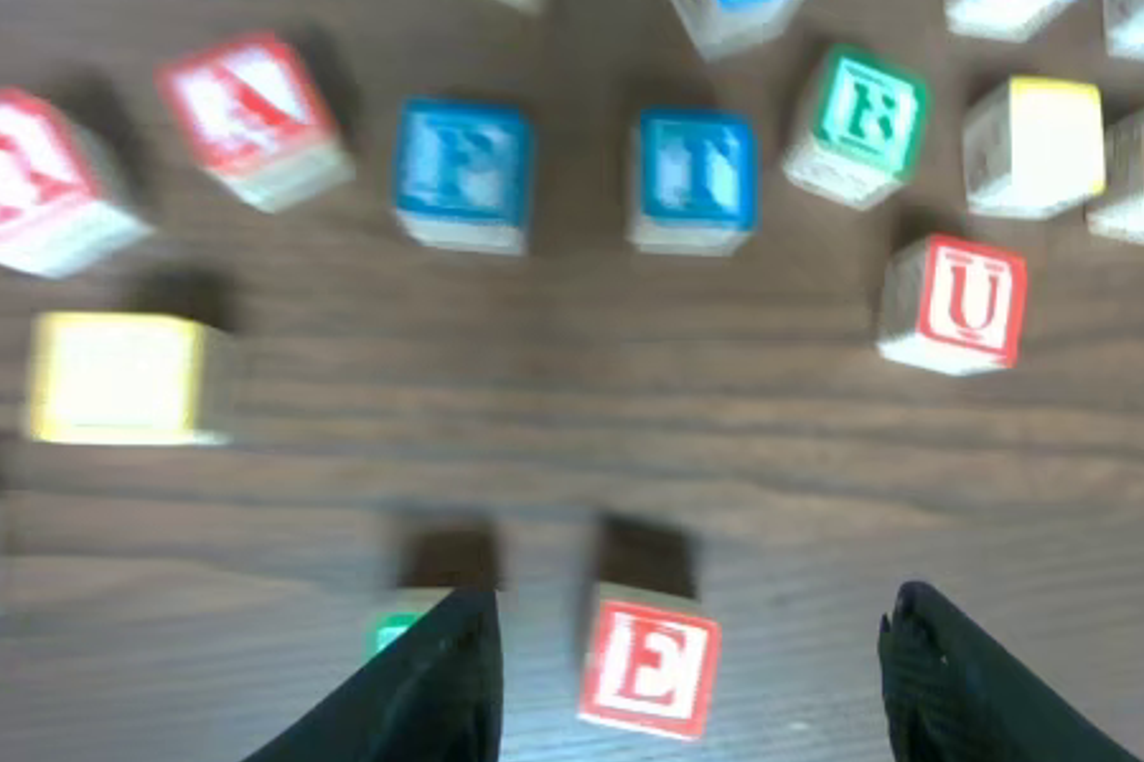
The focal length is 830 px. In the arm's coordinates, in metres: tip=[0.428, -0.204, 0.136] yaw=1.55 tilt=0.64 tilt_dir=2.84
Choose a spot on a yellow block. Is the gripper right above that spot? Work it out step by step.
Yellow block: at (118, 361)
Spot straight below the gripper: (580, 534)
Error right in the image ≈ -0.111 m
Error up in the image ≈ 0.042 m
Image right, in the arm's axes = (cos(yaw), sin(yaw)) = (cos(1.55), sin(1.55)) = (0.021, 1.000)
Image up, in the arm's axes = (-sin(yaw), cos(yaw)) = (-1.000, 0.021)
Move = error right * image right + error up * image up = -0.111 * (0.021, 1.000) + 0.042 * (-1.000, 0.021) = (-0.044, -0.110) m
New position = tip + move = (0.428, -0.204) + (-0.044, -0.110) = (0.384, -0.314) m
Length of the move = sqrt((-0.044)^2 + (-0.110)^2) = 0.118 m
Lined up (within 0.02 m)? 0.118 >= 0.02, so no
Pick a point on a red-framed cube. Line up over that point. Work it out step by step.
Red-framed cube: at (242, 97)
Spot straight below the gripper: (580, 534)
Error right in the image ≈ -0.089 m
Error up in the image ≈ 0.108 m
Image right, in the arm's axes = (cos(yaw), sin(yaw)) = (cos(1.55), sin(1.55)) = (0.021, 1.000)
Image up, in the arm's axes = (-sin(yaw), cos(yaw)) = (-1.000, 0.021)
Move = error right * image right + error up * image up = -0.089 * (0.021, 1.000) + 0.108 * (-1.000, 0.021) = (-0.110, -0.087) m
New position = tip + move = (0.428, -0.204) + (-0.110, -0.087) = (0.318, -0.291) m
Length of the move = sqrt((-0.110)^2 + (-0.087)^2) = 0.140 m
Lined up before moving (within 0.02 m)? 0.140 >= 0.02, so no
